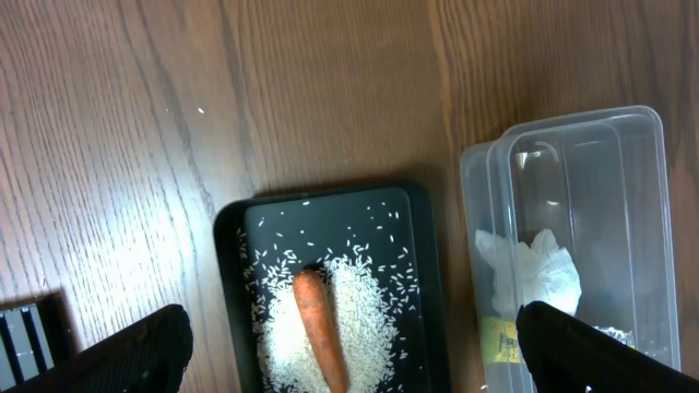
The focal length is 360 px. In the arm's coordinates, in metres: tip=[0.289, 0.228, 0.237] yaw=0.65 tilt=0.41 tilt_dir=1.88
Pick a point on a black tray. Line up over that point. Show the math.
Black tray: at (321, 214)
Going straight down, the gripper lands at: (314, 213)
Error right in the picture ≈ 0.007 m
Error up in the picture ≈ 0.000 m
Picture right, in the arm's axes = (cos(yaw), sin(yaw)) = (cos(0.65), sin(0.65)) = (0.796, 0.605)
Picture up, in the arm's axes = (-sin(yaw), cos(yaw)) = (-0.605, 0.796)
Move = error right · picture right + error up · picture up = 0.007 · (0.796, 0.605) + 0.000 · (-0.605, 0.796) = (0.006, 0.004) m
Goal = tip + move = (0.289, 0.228) + (0.006, 0.004) = (0.295, 0.232) m
Distance to move = √(0.006² + 0.004²) = 0.007 m
Already lined up (within 0.02 m)? 0.007 < 0.02, so yes
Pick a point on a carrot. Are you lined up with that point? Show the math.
Carrot: at (309, 293)
Going straight down, the gripper lands at: (314, 213)
Error right in the picture ≈ -0.005 m
Error up in the picture ≈ -0.069 m
Picture right, in the arm's axes = (cos(yaw), sin(yaw)) = (cos(0.65), sin(0.65)) = (0.796, 0.605)
Picture up, in the arm's axes = (-sin(yaw), cos(yaw)) = (-0.605, 0.796)
Move = error right · picture right + error up · picture up = -0.005 · (0.796, 0.605) + (-0.069) · (-0.605, 0.796) = (0.038, -0.058) m
Goal = tip + move = (0.289, 0.228) + (0.038, -0.058) = (0.327, 0.170) m
Distance to move = √(0.038² + (-0.058)²) = 0.069 m
Lined up (within 0.02 m)? 0.069 ≥ 0.02, so no
